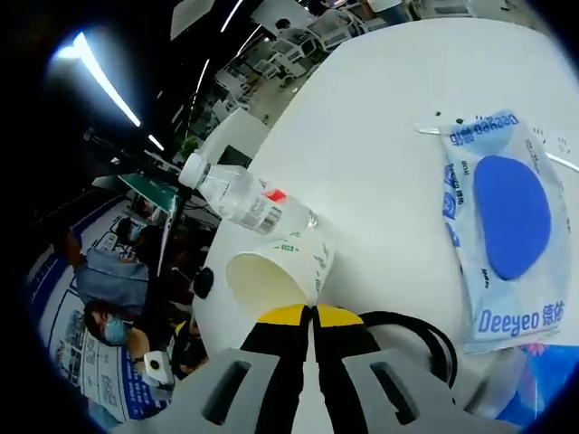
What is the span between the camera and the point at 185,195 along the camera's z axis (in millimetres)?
646

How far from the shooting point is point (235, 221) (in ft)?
0.628

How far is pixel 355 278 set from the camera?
0.646ft

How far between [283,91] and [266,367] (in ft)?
14.530

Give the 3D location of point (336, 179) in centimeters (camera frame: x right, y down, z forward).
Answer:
(4.0, -5.8, 27.1)

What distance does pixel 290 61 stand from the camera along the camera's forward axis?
2.808 metres

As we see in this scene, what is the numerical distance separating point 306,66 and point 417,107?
386.3 centimetres

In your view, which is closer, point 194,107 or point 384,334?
point 384,334

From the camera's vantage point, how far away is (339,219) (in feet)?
0.791

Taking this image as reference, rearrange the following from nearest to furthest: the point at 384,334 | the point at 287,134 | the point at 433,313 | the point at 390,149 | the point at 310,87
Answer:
1. the point at 433,313
2. the point at 384,334
3. the point at 390,149
4. the point at 287,134
5. the point at 310,87

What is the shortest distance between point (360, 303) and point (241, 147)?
1892mm

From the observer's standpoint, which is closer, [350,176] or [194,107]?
[350,176]

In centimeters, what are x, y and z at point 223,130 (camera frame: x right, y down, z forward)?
(-83.8, -86.5, 158.0)

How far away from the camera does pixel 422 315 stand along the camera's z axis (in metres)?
0.134

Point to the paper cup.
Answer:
(279,273)

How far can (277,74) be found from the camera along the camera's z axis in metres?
3.493

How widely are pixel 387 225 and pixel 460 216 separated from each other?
0.261 ft

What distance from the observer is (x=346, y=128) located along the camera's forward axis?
302 millimetres
